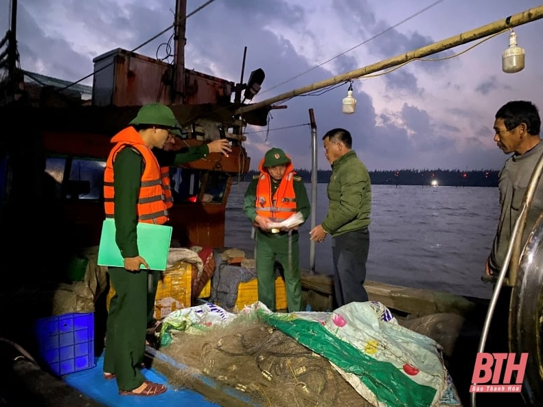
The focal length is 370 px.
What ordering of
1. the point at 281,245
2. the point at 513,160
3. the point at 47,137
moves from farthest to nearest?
the point at 47,137 > the point at 281,245 > the point at 513,160

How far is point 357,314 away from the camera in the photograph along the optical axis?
3.29 metres

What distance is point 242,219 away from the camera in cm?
4913

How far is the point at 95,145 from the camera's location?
7459 mm

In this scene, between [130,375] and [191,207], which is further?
[191,207]

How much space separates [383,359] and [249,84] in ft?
26.9

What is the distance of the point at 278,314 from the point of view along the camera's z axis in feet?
12.1

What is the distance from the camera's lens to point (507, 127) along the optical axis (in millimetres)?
2591

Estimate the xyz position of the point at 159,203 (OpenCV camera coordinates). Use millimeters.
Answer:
(-899, 0, 2960)

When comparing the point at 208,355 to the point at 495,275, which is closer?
the point at 495,275

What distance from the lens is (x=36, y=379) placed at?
2542 millimetres

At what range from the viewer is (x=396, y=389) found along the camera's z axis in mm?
2648

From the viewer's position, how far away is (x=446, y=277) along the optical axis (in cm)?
2046

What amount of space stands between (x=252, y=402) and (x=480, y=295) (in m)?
16.9

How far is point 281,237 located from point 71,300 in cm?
233

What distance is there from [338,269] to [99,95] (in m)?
9.82

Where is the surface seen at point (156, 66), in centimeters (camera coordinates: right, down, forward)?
(-349, -415, 1115)

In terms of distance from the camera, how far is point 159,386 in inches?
115

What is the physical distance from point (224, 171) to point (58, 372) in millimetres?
6903

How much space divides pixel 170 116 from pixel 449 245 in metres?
33.9

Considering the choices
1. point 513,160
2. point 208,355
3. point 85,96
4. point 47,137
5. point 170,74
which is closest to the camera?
point 513,160

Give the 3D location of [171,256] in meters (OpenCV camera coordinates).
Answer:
(-1.37, 0.73, 5.06)
